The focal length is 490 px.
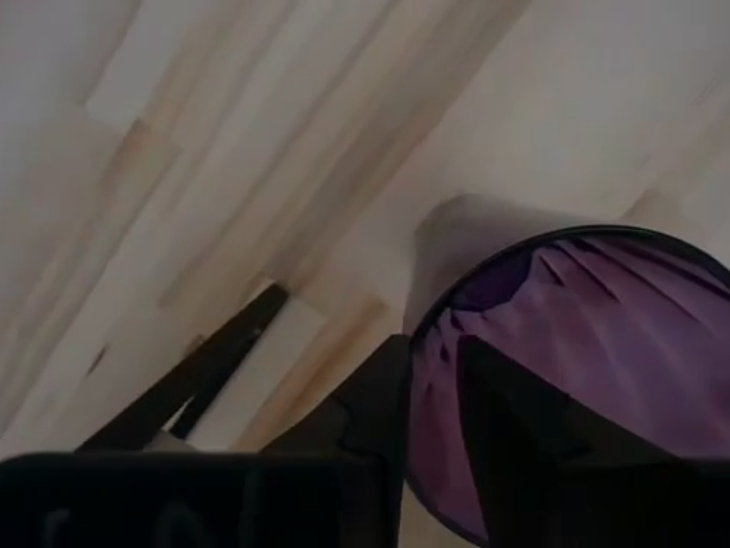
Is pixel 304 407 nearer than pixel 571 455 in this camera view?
No

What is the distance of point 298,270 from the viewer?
0.856 ft

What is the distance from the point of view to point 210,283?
264mm

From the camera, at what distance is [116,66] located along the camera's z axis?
232mm

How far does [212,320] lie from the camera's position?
0.270 meters

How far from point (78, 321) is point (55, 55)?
0.432 ft

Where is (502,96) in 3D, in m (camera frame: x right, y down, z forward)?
(0.066, -0.085, 0.233)

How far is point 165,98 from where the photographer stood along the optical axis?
236 millimetres

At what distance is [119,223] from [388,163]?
139 millimetres

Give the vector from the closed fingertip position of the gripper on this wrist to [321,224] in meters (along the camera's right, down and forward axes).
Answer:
(-0.038, -0.045, 0.145)

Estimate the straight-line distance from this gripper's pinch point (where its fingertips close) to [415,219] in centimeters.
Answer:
15.1

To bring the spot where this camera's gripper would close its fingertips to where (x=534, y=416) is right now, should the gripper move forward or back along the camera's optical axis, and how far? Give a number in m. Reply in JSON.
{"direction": "back", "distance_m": 0.041}

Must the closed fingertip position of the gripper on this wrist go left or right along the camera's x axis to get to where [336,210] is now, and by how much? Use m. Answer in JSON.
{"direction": "left", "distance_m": 0.031}

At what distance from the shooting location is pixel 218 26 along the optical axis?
8.92 inches

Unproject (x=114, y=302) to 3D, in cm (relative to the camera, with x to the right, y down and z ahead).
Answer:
(-13.2, 1.5, 26.8)

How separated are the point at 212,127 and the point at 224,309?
94 millimetres

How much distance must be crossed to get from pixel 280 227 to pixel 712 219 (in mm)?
228

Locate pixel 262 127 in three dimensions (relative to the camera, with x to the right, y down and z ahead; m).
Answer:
(-0.049, -0.070, 0.240)

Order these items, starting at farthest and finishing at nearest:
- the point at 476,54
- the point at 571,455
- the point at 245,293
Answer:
the point at 245,293 > the point at 476,54 > the point at 571,455

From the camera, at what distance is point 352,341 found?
0.895ft

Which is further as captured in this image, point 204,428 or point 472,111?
point 204,428

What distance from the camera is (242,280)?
0.863 feet

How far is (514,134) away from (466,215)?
0.046 m

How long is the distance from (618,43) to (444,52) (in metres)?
0.082

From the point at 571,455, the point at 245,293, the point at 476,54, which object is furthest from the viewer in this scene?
the point at 245,293

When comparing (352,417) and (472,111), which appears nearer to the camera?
(352,417)

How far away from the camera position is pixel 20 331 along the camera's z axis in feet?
0.897
